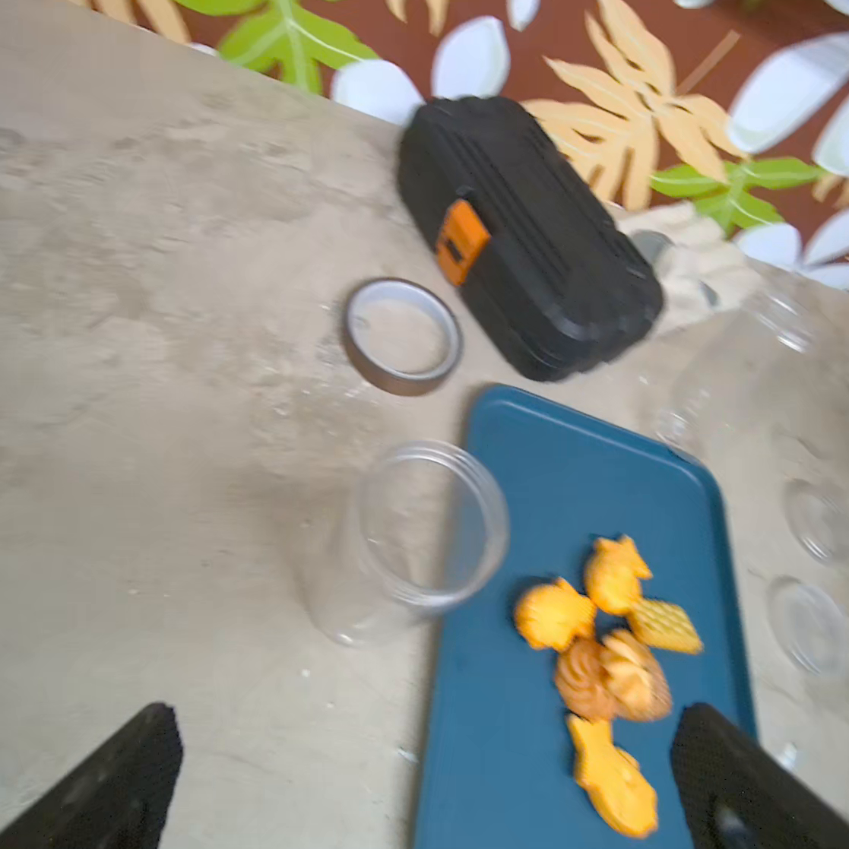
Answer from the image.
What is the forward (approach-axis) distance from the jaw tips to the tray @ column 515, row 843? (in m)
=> 0.087 m.
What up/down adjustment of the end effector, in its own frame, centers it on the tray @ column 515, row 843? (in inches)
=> Down: 8.0 in.
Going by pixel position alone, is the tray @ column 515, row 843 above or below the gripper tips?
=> Below.
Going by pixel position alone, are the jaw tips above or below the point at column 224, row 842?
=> Above.
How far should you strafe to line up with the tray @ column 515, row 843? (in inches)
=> Right: 1.8 in.
